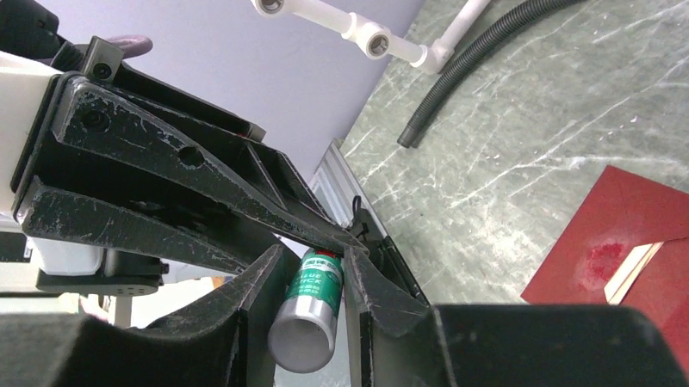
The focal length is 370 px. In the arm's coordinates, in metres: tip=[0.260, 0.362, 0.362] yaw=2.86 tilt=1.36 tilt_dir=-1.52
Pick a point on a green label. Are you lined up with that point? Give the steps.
Green label: pixel (317, 281)
Where the gripper would land if lowered straight down: (654, 290)
Error right in the picture ≈ 0.017 m, ignoring height (the point only appears left of the landing spot because of the viewpoint)
Error up in the picture ≈ -0.014 m, ignoring height (the point only appears above the landing spot because of the viewpoint)
Picture right, in the arm's axes = (cos(yaw), sin(yaw)) = (cos(2.86), sin(2.86)) = (-0.961, 0.278)
Picture up, in the arm's axes = (-sin(yaw), cos(yaw)) = (-0.278, -0.961)
Move = error right × picture right + error up × picture up = 0.017 × (-0.961, 0.278) + (-0.014) × (-0.278, -0.961) = (-0.012, 0.018) m
Goal = tip + move = (0.260, 0.362) + (-0.012, 0.018) = (0.248, 0.380) m
Distance to move = √((-0.012)² + 0.018²) = 0.022 m
Lined up (within 0.02 m)? 0.022 ≥ 0.02, so no
